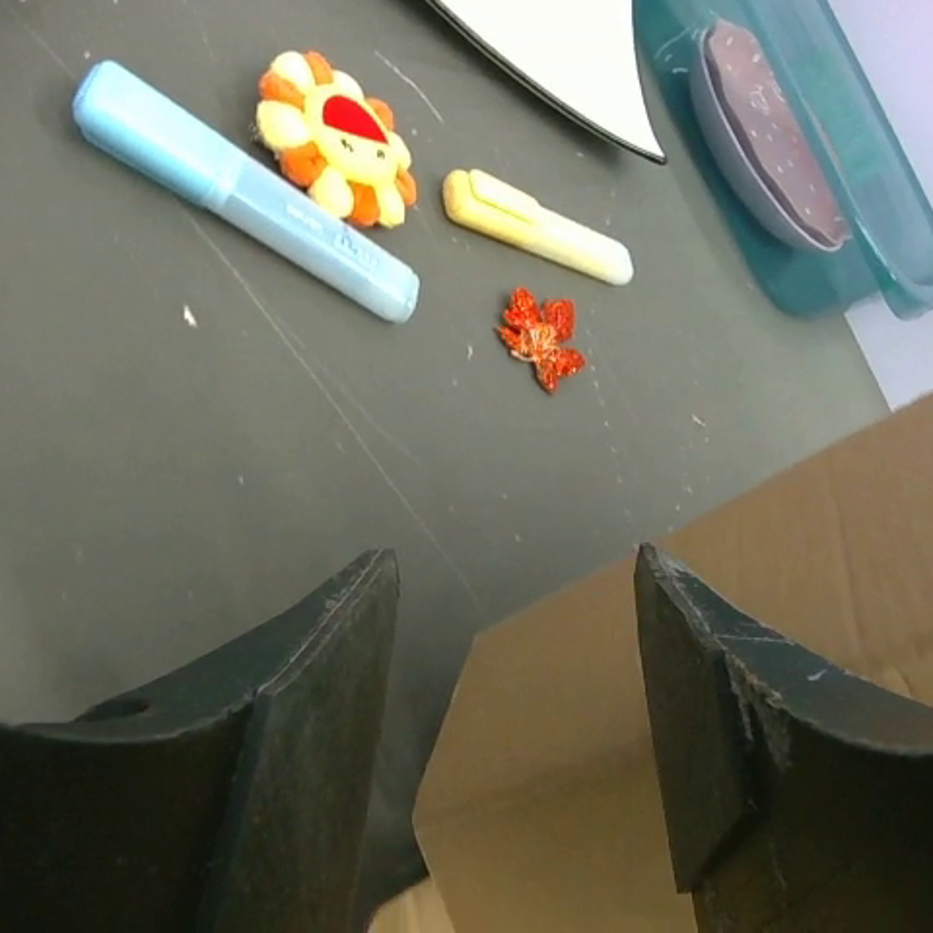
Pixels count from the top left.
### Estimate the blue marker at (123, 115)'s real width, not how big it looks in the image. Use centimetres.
2.1

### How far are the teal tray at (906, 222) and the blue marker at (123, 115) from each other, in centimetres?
63.1

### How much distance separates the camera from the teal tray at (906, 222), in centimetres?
64.2

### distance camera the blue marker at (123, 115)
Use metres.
0.213

